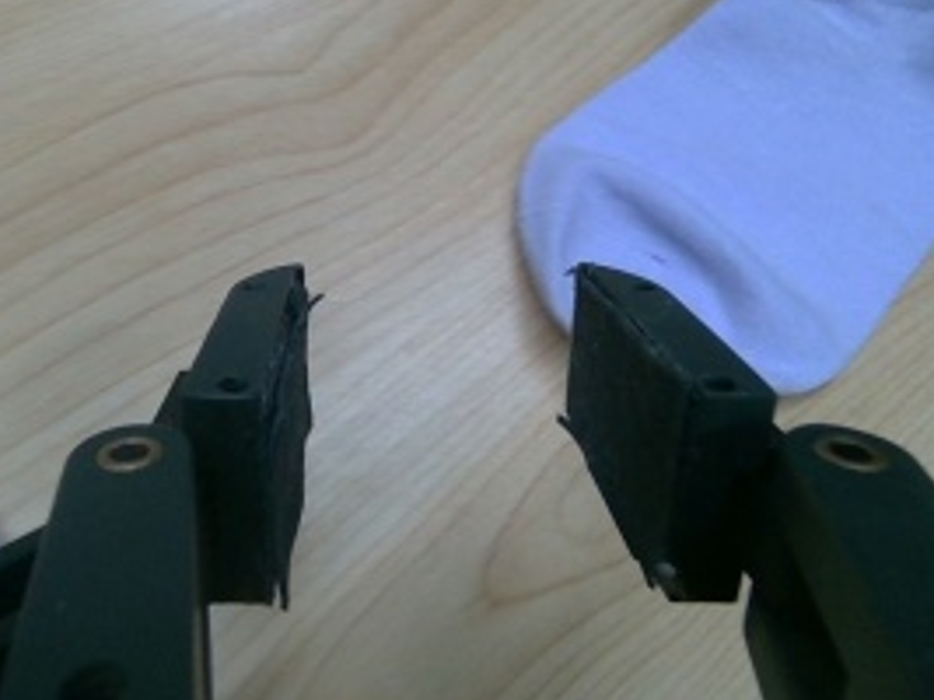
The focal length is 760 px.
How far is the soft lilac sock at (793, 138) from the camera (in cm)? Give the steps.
Actual span ≈ 8.2 cm
Edges: (685, 33), (920, 262)
Span in the image = √((920 − 685)² + (262 − 33)²) = 328 px
Distance = focal length × actual span / span in the image = 760 × 8.2 / 328 = 19.0 cm
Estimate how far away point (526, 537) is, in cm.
13.8
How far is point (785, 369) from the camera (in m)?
0.156
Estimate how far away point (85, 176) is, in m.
0.166
